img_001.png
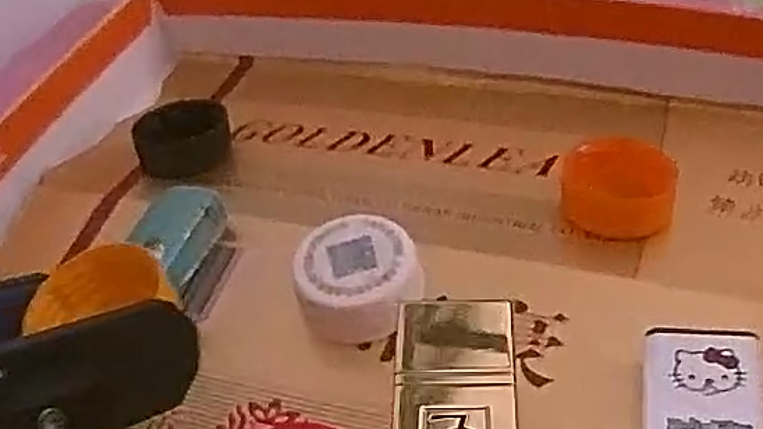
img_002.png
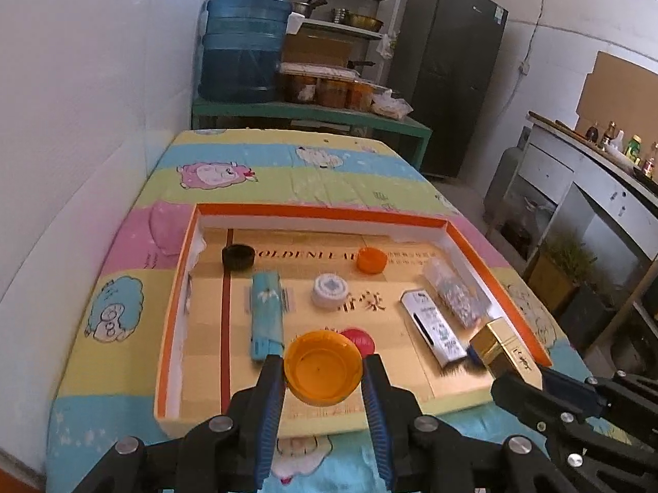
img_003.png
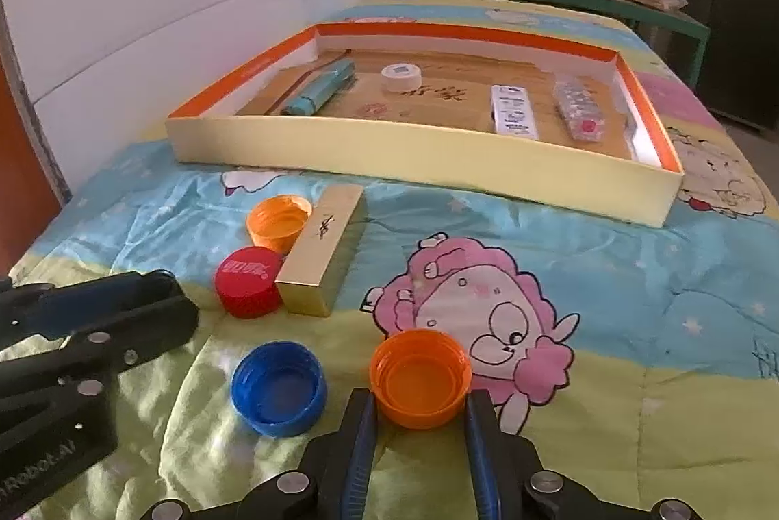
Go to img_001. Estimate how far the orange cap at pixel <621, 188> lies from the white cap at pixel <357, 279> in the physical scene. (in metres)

Straight line: 0.074 m.

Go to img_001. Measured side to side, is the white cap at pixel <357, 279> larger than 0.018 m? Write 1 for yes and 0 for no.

1

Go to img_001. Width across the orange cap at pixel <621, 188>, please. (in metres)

0.030 m, roughly.

